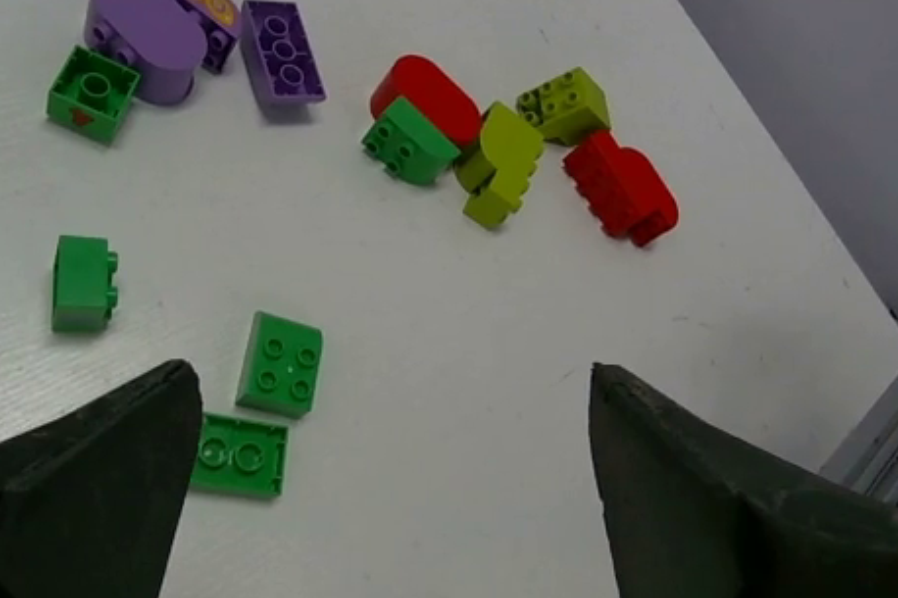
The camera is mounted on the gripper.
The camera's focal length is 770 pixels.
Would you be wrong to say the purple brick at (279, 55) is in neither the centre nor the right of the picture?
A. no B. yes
A.
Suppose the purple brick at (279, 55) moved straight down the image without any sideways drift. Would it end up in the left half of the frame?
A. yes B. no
A.
